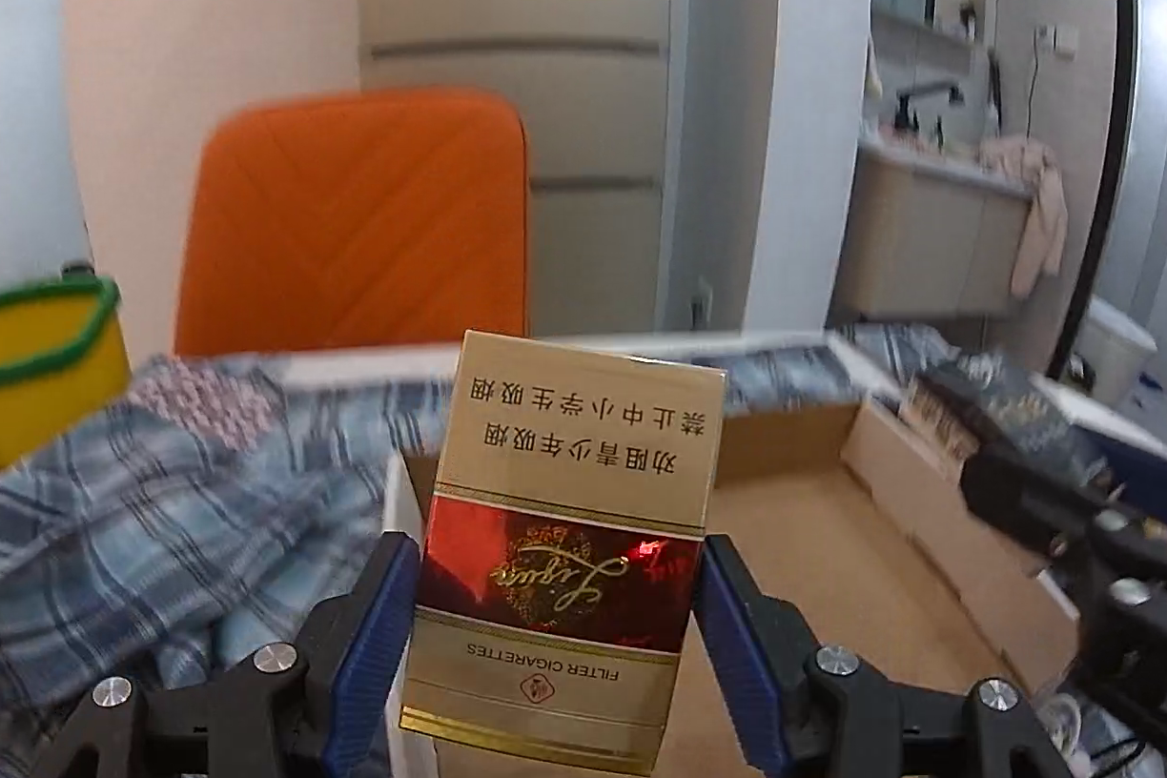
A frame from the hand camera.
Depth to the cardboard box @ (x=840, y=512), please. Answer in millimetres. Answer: It's about 263 mm away.
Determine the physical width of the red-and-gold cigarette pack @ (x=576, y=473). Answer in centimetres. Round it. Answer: About 5 cm, judging by the image.
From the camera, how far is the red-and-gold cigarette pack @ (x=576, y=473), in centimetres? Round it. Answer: The depth is 11 cm.
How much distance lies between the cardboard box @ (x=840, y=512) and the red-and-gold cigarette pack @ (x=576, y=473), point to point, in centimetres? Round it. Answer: Around 21 cm, point to point.
